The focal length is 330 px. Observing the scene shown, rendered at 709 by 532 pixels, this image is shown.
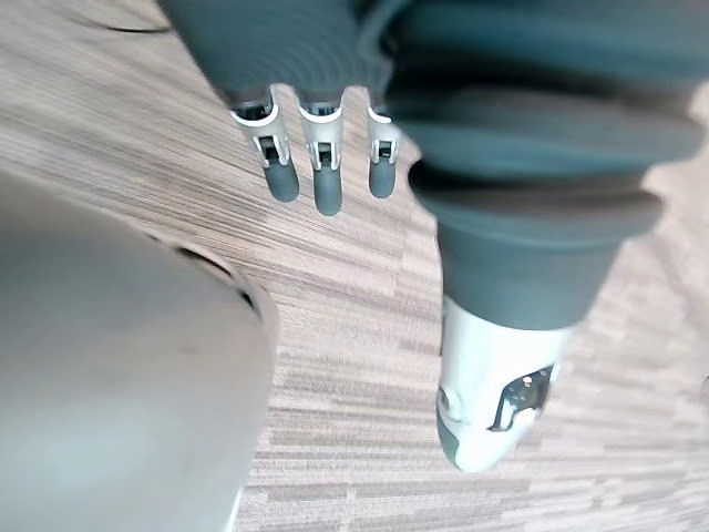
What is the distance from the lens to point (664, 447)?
1.233m

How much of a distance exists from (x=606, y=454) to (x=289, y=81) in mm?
1391

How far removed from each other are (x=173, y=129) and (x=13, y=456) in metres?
0.541

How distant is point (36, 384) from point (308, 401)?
21.60 inches

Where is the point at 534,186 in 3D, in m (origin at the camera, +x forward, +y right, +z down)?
(0.059, 0.030, -0.015)

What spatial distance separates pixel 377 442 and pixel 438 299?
0.327 m

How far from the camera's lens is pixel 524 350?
119 millimetres

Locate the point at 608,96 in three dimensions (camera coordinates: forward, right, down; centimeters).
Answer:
(6.9, 5.0, -3.6)

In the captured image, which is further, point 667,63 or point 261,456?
point 261,456

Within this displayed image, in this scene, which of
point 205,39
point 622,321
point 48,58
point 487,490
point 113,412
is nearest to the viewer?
point 205,39

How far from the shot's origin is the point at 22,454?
3.86 inches

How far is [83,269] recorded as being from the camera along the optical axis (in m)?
0.131

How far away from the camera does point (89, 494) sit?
0.356ft

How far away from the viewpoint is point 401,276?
713 mm

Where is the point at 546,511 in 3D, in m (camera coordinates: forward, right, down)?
(0.919, 0.504, 0.652)

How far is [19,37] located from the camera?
0.435m

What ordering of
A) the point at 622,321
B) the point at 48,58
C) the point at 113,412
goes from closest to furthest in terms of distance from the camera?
the point at 113,412, the point at 48,58, the point at 622,321

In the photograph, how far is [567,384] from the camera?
968mm

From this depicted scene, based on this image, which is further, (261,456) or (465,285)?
(261,456)

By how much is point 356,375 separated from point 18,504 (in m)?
0.589

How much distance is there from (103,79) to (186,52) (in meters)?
0.128

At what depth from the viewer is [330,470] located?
24.93 inches

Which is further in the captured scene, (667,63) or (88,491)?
(88,491)
